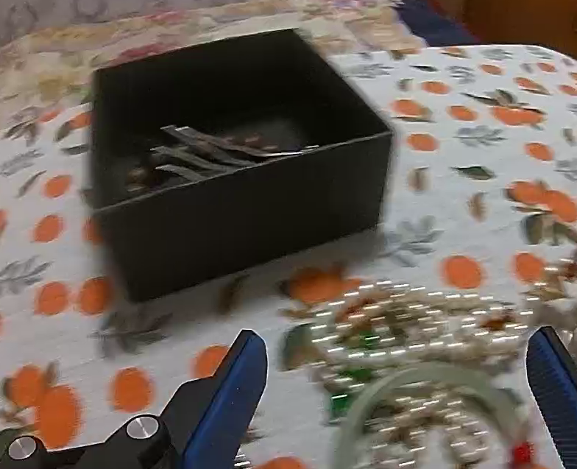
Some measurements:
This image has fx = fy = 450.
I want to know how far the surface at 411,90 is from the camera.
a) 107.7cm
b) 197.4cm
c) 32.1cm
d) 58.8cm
c
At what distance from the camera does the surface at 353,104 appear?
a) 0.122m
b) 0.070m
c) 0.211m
c
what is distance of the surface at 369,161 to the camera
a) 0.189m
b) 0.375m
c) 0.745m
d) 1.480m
a
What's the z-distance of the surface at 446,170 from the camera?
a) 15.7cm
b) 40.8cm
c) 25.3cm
c
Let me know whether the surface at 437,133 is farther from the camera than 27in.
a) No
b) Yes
a
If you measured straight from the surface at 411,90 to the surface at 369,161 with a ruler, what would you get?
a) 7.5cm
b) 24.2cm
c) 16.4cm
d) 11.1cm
c
